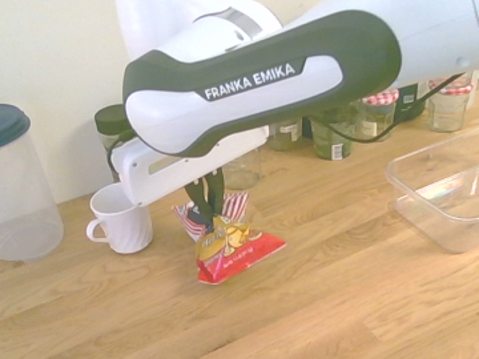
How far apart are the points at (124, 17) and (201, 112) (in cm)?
16.7
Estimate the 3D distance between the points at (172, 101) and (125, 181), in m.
0.214
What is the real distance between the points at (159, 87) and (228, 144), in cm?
24.4
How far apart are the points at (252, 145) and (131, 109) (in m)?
0.257
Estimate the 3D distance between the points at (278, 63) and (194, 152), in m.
0.129
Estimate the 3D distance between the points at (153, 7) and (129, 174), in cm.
19.2
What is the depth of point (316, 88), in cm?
36.6
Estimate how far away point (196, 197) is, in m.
0.691
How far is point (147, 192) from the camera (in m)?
0.629
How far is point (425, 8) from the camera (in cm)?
32.6
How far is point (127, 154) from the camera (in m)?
0.594
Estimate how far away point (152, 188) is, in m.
0.630
